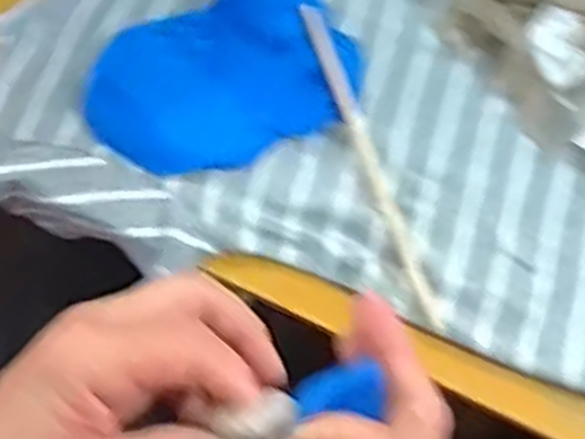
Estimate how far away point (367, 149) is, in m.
0.405
